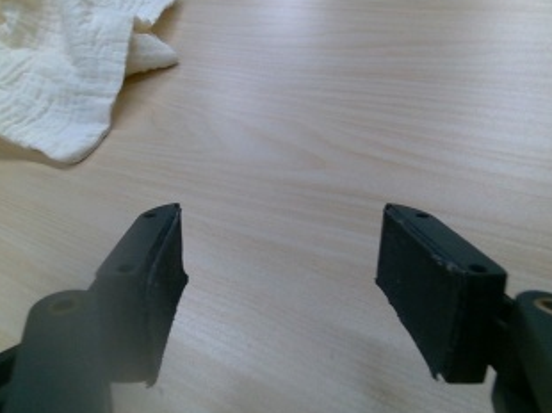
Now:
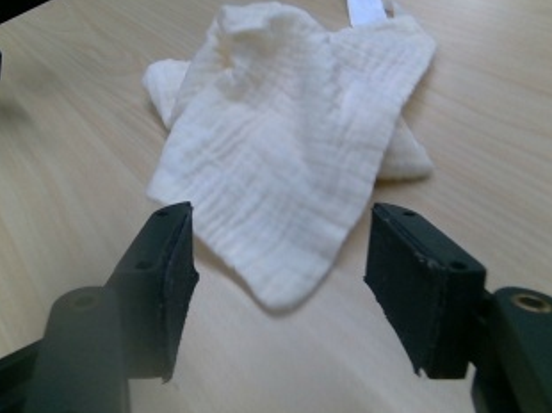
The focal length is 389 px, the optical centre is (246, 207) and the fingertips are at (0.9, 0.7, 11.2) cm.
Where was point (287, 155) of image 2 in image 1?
[60, 65]
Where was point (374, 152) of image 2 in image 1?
[121, 43]
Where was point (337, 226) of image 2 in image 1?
[106, 97]
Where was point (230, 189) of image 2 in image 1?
[20, 101]
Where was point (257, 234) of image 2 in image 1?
[49, 124]
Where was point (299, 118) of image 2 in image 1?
[65, 41]
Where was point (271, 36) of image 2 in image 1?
out of view
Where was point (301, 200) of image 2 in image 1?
[75, 88]
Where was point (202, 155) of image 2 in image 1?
out of view
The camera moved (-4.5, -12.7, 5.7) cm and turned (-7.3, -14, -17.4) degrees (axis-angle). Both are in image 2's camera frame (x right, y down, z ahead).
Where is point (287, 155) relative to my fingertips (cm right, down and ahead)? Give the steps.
In image 1: (60, 65)
Lens distortion: small
Without the rotation = (60, 65) rotated by (7.3, 14, 17.4) degrees = (214, -17)
Parallax in y = -17 − 155 = -172 px
Pixels from centre = -17 − 207 = -224 px
Depth = (focal length × move down − pixels from centre × move ahead) ÷ parallax = (389 × (-12.7) − (-224) × 5.7) ÷ (-172) = (-4940.3 − (-1276.8)) ÷ (-172) = -3663.5 ÷ (-172) = 21.3 cm
Right of the camera = (x − centre x) × depth ÷ focal length = (287 − 246) × 21.3 ÷ 389 = 2.2 cm
Down from the camera = (y − centre y) × depth ÷ focal length = (155 − 207) × 21.3 ÷ 389 = -2.8 cm
From the fingertips = (right, down, depth) − fingertips = (2.2, -2.8, 21.3) − (0.9, 0.7, 11.2) = (1.3, -3.5, 10.1) cm
Between the fingers? no
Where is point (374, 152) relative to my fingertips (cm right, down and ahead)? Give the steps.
In image 1: (121, 43)
Lens distortion: small
Without the rotation = (121, 43) rotated by (7.3, 14, 17.4) degrees = (277, -29)
Parallax in y = -29 − 152 = -181 px
Pixels from centre = -29 − 207 = -236 px
Depth = (focal length × move down − pixels from centre × move ahead) ÷ parallax = (389 × (-12.7) − (-236) × 5.7) ÷ (-181) = (-4940.3 − (-1345.2)) ÷ (-181) = -3595.1 ÷ (-181) = 19.9 cm
Right of the camera = (x − centre x) × depth ÷ focal length = (374 − 246) × 19.9 ÷ 389 = 6.5 cm
Down from the camera = (y − centre y) × depth ÷ focal length = (152 − 207) × 19.9 ÷ 389 = -2.8 cm
From the fingertips = (right, down, depth) − fingertips = (6.5, -2.8, 19.9) − (0.9, 0.7, 11.2) = (5.6, -3.5, 8.7) cm
Between the fingers? no
